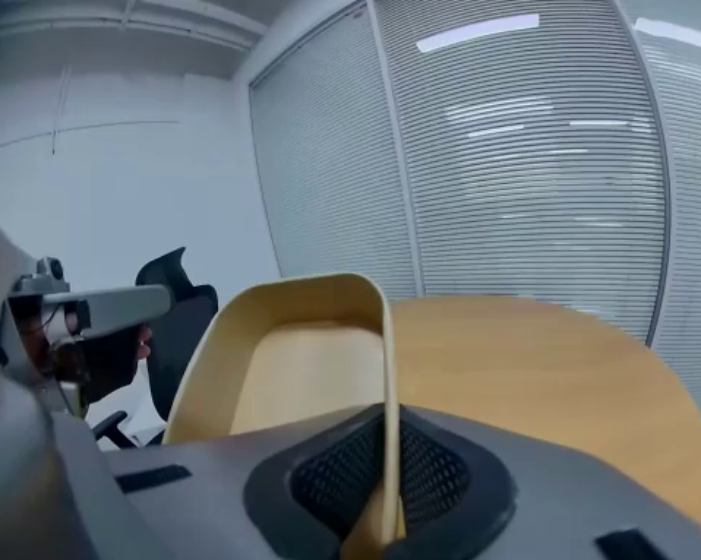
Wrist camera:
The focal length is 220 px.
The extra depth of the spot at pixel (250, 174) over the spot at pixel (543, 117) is 1.04 metres.
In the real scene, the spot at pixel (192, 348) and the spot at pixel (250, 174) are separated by 1.35 metres, point to point.
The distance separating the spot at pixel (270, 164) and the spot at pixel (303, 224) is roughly 0.53 metres.
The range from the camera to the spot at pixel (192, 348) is 0.67 metres.
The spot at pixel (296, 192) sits 1.39 metres from the camera.
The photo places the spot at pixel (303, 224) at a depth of 1.42 metres.
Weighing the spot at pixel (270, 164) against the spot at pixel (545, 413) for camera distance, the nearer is the spot at pixel (545, 413).
